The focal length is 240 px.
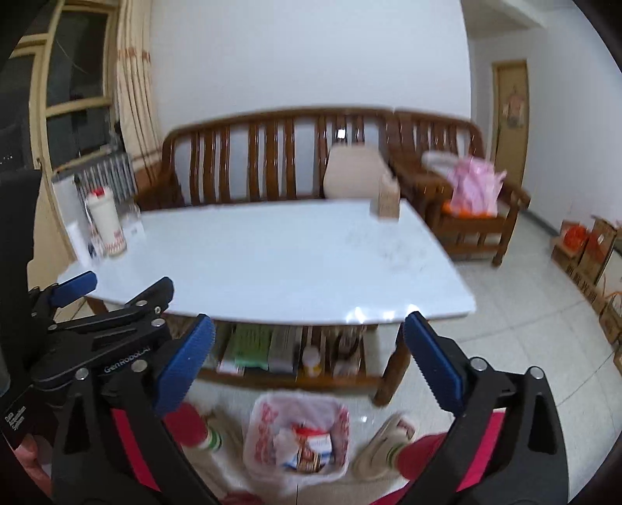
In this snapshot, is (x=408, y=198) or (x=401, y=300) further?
(x=408, y=198)

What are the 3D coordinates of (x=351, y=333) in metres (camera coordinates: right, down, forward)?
(0.107, 0.221, 0.604)

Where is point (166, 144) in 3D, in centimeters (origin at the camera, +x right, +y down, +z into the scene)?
(-107.3, -78.3, 141.9)

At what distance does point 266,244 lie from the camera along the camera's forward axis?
0.536m

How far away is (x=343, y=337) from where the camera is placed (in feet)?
1.951

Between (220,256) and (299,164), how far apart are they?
1.227m

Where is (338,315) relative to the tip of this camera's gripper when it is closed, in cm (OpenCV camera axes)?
(3.8, 6.0, 21.5)

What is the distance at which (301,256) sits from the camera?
48.4 cm

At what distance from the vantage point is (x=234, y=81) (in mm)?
1297

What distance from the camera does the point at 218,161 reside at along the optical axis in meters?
1.552

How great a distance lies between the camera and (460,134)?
1378mm

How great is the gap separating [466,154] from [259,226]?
1664 mm

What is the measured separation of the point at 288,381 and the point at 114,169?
1538mm

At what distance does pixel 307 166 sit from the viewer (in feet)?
5.167

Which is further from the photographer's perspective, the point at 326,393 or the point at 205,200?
the point at 205,200

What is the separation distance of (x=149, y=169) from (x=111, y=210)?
3.759 ft

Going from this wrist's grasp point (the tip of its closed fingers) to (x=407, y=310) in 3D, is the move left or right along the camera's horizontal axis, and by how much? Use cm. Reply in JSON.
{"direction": "right", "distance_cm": 14.5}

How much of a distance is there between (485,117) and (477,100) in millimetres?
303

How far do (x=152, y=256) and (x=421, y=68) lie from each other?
73.69 inches

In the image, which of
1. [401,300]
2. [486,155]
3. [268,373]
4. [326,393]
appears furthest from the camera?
[486,155]

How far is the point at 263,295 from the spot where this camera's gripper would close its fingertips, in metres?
0.274

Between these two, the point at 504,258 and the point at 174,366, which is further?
the point at 504,258

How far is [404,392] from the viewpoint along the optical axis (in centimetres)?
66.8

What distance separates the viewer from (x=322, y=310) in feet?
1.161

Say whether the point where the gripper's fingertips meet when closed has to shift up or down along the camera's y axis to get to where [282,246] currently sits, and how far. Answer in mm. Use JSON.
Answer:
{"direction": "up", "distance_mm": 44}

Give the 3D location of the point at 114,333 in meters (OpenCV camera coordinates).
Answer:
(-0.094, 0.040, 0.080)

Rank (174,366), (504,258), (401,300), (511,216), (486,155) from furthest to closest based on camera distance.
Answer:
(486,155) > (504,258) > (511,216) > (401,300) > (174,366)
